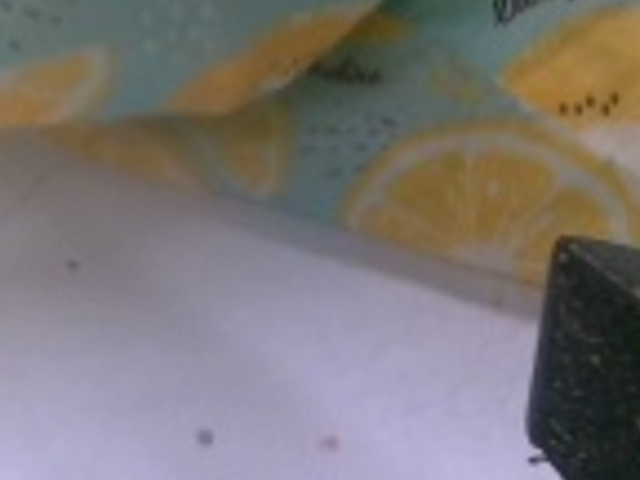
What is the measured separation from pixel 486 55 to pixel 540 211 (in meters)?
0.028

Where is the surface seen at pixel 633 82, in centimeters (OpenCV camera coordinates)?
(4.8, -2.5, 17.1)

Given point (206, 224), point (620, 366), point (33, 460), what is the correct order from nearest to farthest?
point (620, 366), point (33, 460), point (206, 224)

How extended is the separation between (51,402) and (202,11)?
0.082 metres

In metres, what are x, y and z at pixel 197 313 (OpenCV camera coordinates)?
(-0.024, 0.014, 0.190)

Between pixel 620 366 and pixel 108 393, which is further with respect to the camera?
pixel 108 393

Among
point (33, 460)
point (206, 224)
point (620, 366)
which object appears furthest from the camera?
point (206, 224)

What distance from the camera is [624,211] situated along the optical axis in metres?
0.176

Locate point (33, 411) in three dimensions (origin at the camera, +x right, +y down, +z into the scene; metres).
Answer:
(-0.054, 0.032, 0.176)

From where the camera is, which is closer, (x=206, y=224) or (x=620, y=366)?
(x=620, y=366)

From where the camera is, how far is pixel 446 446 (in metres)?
0.179

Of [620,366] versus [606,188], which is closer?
[620,366]

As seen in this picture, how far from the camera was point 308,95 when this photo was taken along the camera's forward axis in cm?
18.8

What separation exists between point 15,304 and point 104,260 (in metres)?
0.021

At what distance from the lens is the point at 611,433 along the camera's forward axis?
97 millimetres

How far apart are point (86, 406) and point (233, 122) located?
6.2cm

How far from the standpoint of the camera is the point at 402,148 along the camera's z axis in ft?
0.596

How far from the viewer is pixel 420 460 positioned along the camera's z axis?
0.581 ft

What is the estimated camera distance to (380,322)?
192 millimetres

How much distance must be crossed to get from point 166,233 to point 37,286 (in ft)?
0.095

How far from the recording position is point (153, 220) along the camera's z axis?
0.202 metres

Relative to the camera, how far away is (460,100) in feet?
0.585

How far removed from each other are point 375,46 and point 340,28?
0.027 meters
